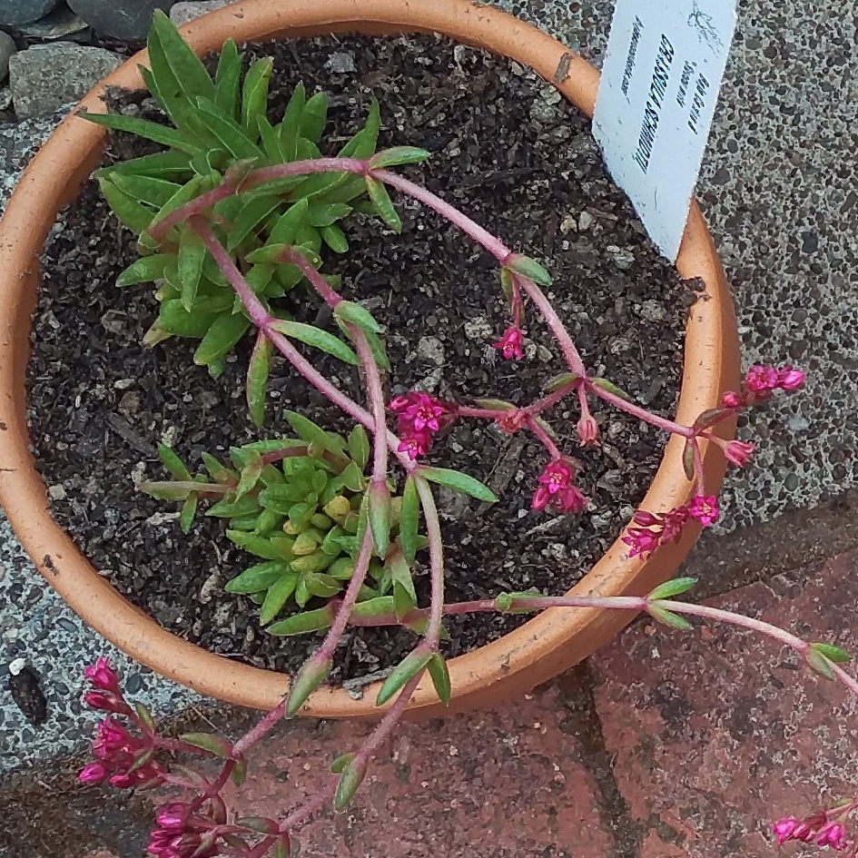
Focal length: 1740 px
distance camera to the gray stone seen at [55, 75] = 613mm
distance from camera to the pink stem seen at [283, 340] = 426mm
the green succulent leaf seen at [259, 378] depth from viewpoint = 447mm
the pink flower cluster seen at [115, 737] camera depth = 406mm
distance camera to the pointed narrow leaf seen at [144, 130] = 468mm
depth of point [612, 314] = 491mm
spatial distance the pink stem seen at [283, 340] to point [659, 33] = 117mm
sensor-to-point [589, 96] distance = 490mm
